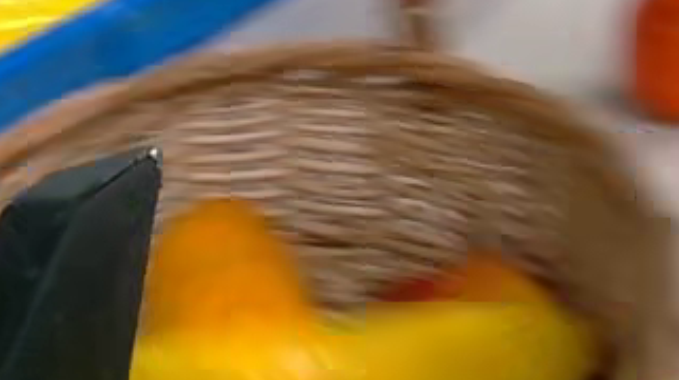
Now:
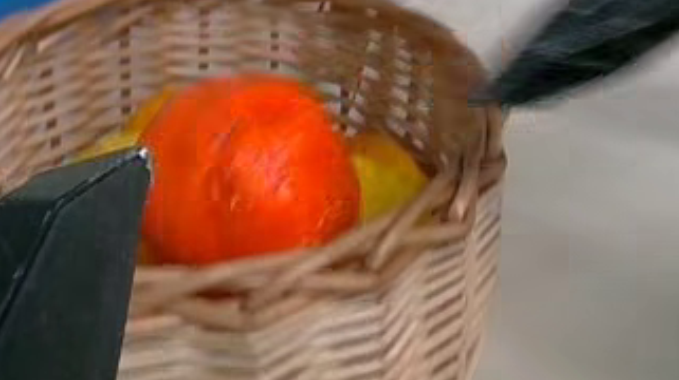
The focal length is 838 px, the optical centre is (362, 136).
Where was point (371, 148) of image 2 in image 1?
[479, 282]
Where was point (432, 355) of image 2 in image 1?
out of view
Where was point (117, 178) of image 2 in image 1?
on the gripper
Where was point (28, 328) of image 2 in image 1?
on the gripper
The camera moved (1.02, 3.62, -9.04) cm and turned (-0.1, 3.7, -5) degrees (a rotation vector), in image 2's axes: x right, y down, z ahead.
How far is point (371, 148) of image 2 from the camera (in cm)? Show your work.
Match in image 1: (479, 282)
Lens distortion: small
Corrected for the turn = (479, 282) rotated by (0.1, -3.7, 5) degrees = (411, 287)
Disparity in y = 287 - 148 = 139 px
Pixels from centre = 287 - 136 = 151 px
Depth = (focal length × move down - pixels from centre × move ahead) / disparity = (838 × 3.62 - 151 × (-9.04)) / 139 = (3033.56 - (-1365.04)) / 139 = 4398.6 / 139 = 31.6 cm
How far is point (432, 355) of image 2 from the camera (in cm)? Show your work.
Match in image 1: out of view, so can't triangulate
Estimated depth ≈ 25.4 cm
